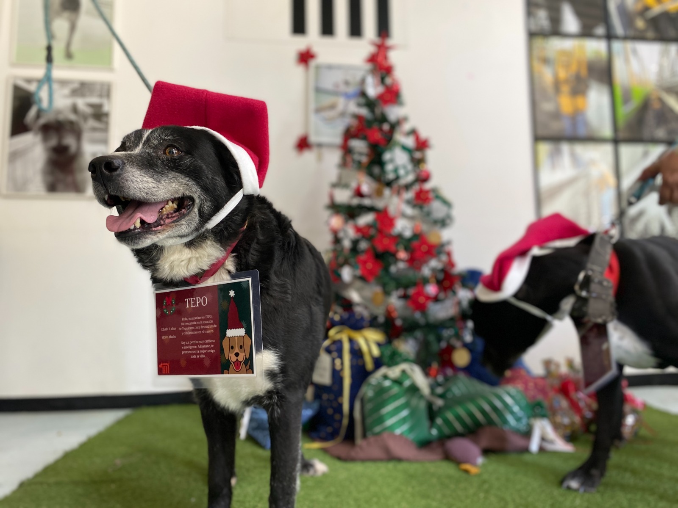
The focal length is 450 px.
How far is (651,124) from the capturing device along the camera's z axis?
310 centimetres

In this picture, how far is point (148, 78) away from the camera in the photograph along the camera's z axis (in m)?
2.75

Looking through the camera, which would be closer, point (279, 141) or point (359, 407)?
point (359, 407)

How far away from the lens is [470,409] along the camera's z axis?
1695mm

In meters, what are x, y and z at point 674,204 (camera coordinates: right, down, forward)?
(1.03, -0.15, 1.38)

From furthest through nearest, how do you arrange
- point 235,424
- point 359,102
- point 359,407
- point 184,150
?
point 359,102
point 359,407
point 235,424
point 184,150

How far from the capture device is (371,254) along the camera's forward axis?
85.2 inches

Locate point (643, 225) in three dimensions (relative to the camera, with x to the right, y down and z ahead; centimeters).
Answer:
(201, -19, 298)

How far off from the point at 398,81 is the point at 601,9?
1.66m

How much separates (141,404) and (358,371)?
1455mm

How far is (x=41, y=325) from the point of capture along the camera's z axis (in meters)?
2.54

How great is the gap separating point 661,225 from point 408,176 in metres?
1.88

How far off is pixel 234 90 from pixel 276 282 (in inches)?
90.0

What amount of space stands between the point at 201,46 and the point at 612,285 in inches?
103

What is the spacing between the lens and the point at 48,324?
254 cm

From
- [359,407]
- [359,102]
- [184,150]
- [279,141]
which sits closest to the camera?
[184,150]

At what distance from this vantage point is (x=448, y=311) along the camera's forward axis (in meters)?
2.21

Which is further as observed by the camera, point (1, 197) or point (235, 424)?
point (1, 197)

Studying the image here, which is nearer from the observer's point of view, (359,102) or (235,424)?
(235,424)

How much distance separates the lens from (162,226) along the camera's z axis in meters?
0.77

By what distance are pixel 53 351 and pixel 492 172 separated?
288cm

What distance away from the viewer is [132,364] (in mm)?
2584

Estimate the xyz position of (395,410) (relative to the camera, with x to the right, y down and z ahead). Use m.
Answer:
(0.21, 0.57, 1.64)
